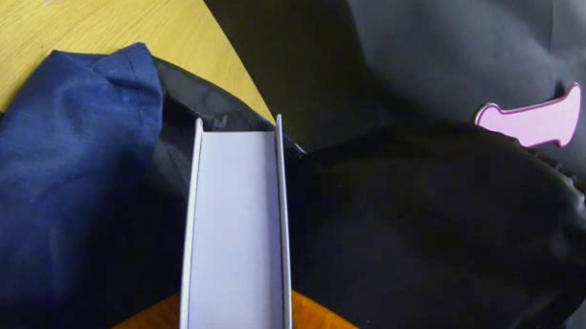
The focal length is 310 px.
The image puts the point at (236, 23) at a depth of 372 millimeters.
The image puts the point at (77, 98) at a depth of 124 millimeters.
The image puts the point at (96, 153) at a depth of 132 millimeters.
